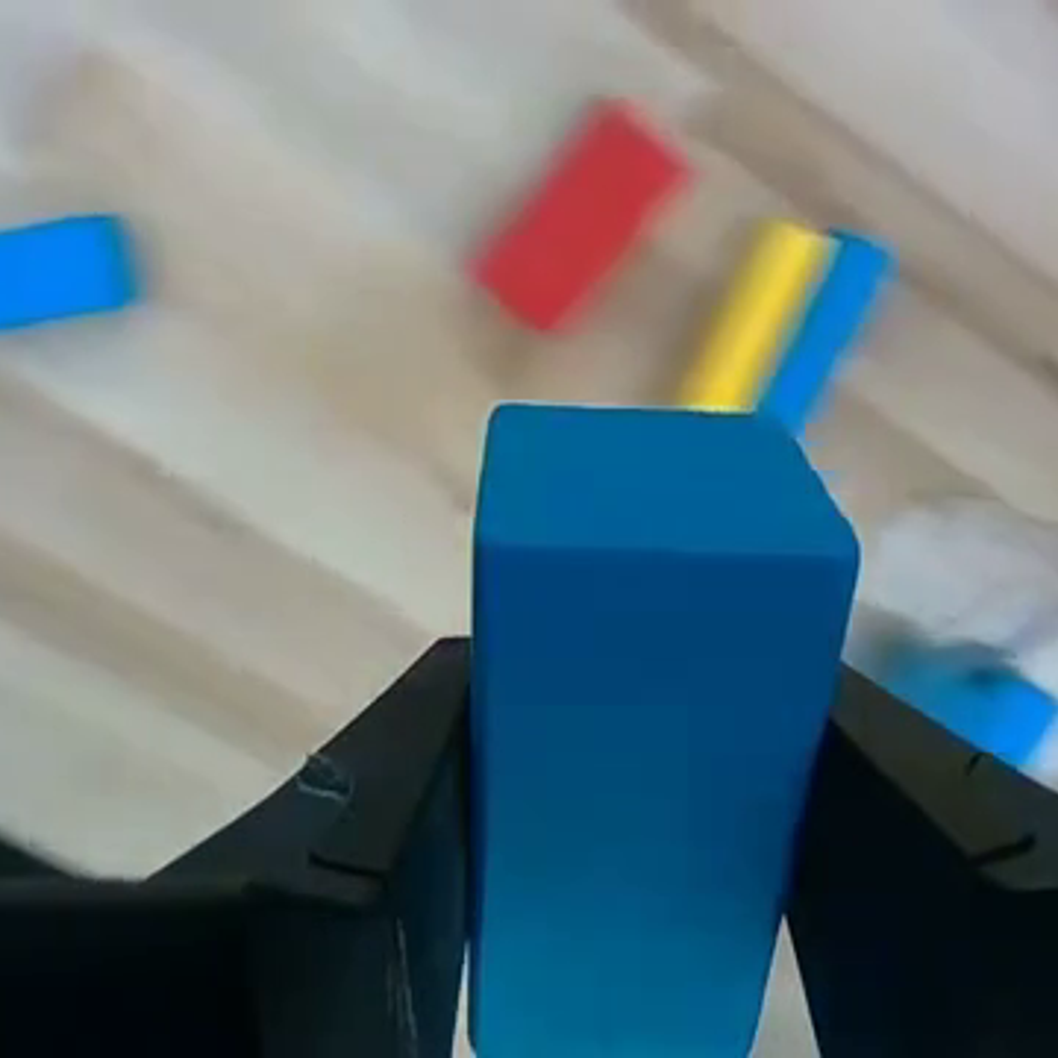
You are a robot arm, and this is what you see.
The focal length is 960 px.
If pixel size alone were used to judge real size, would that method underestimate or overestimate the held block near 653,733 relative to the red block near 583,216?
overestimate
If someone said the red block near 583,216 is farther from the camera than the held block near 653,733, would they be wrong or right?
right
